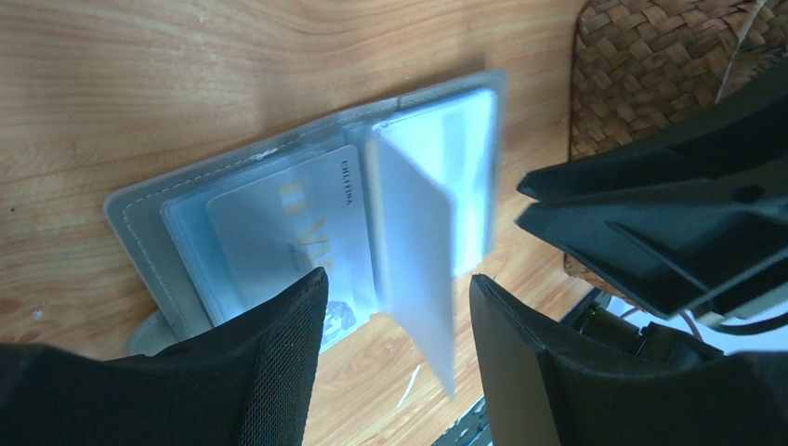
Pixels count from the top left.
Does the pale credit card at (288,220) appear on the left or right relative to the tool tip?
Left.

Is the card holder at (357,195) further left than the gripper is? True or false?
True.

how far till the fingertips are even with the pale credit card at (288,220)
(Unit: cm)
0.7cm.

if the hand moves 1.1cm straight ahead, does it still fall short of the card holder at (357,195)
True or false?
True.

